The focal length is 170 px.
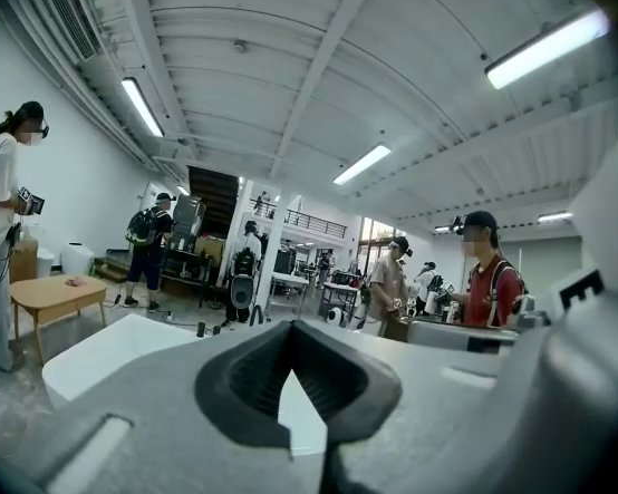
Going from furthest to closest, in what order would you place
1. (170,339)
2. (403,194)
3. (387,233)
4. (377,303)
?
(387,233) > (403,194) > (377,303) > (170,339)

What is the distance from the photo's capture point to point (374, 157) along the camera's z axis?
1869 millimetres

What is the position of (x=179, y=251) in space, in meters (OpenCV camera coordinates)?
(-2.117, 0.088, 2.289)

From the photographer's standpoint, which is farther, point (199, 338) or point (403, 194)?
point (403, 194)

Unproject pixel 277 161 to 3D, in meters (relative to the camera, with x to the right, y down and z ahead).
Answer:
(-0.522, -1.472, 2.636)

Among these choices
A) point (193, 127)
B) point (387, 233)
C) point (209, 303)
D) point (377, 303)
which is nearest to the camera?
point (377, 303)

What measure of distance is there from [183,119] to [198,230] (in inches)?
88.14

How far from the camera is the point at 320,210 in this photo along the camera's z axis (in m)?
5.260

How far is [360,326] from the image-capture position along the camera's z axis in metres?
1.766

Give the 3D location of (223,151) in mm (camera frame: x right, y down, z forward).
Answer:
(-1583, -1828, 2662)

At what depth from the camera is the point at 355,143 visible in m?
2.073

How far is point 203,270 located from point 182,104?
9.461 feet

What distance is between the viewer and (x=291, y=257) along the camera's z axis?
12.867 ft

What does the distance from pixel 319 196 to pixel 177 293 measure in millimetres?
3519

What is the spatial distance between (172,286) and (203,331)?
2.584 m

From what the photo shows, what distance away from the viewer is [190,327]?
1.741m

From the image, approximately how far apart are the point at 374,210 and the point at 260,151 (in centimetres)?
318.0

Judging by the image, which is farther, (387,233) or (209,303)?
(387,233)

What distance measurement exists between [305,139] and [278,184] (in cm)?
134.0

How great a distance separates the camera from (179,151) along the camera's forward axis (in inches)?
100.84

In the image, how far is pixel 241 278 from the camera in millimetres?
2165

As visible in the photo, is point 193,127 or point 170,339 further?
point 193,127

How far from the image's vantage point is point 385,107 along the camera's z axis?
140.7cm
